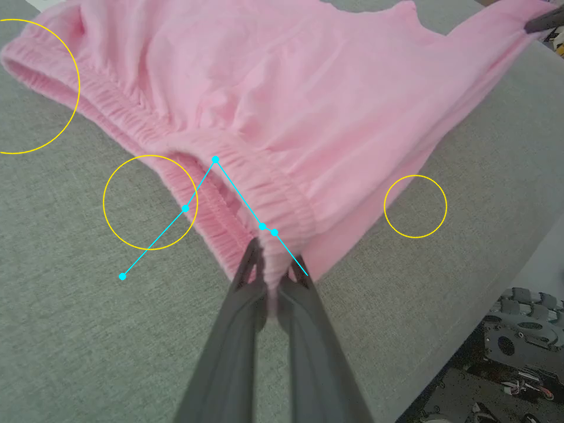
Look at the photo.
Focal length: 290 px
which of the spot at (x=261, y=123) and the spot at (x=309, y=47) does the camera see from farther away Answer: The spot at (x=309, y=47)
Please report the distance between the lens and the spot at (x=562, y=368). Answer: 0.355 meters
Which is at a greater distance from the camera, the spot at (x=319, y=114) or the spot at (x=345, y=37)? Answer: The spot at (x=345, y=37)
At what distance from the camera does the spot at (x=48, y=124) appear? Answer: 0.158 meters
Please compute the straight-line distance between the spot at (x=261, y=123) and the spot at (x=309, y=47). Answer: 0.089 meters
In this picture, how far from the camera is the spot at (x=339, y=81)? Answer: 0.192 meters
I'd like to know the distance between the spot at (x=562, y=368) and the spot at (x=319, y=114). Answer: 0.463 meters
